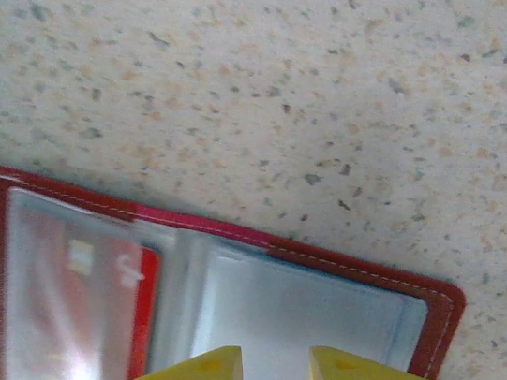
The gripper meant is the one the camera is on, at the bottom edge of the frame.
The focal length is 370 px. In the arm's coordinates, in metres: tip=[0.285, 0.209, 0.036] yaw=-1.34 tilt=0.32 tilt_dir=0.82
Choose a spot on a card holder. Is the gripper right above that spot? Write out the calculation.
Card holder: at (213, 285)
Going straight down, the gripper lands at: (288, 321)
Offset right in the picture ≈ -0.024 m
Offset up in the picture ≈ 0.011 m
Picture right, in the arm's axes = (cos(yaw), sin(yaw)) = (cos(-1.34), sin(-1.34)) = (0.229, -0.973)
Picture up, in the arm's axes = (-sin(yaw), cos(yaw)) = (0.973, 0.229)
Move = offset right × picture right + offset up × picture up = -0.024 × (0.229, -0.973) + 0.011 × (0.973, 0.229) = (0.005, 0.026) m
Target = tip + move = (0.285, 0.209) + (0.005, 0.026) = (0.290, 0.235) m
Distance to move = √(0.005² + 0.026²) = 0.026 m
Lined up (within 0.02 m)? 0.026 ≥ 0.02, so no
